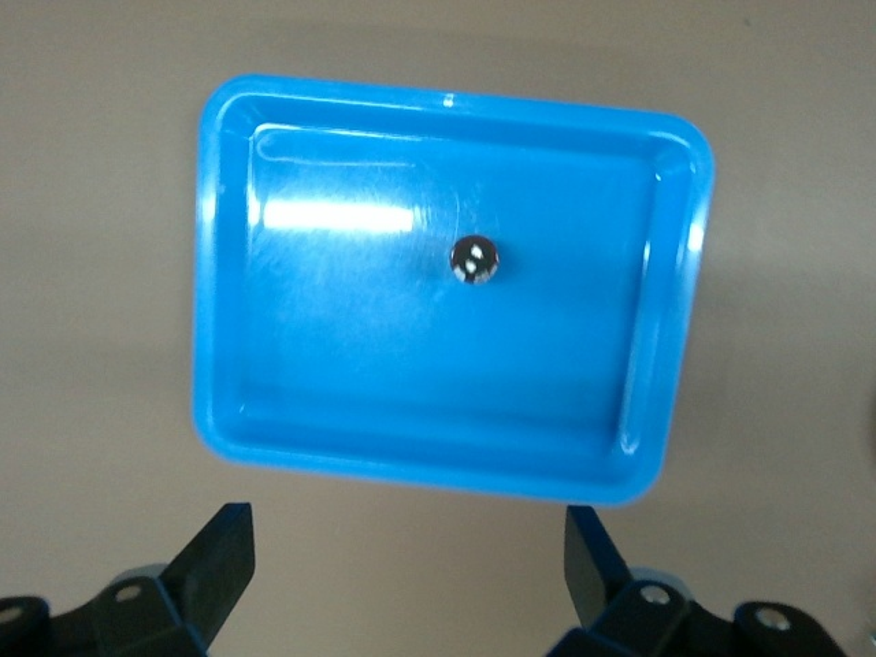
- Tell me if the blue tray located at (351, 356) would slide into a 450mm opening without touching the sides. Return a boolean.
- true
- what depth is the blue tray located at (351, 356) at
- 15.5in
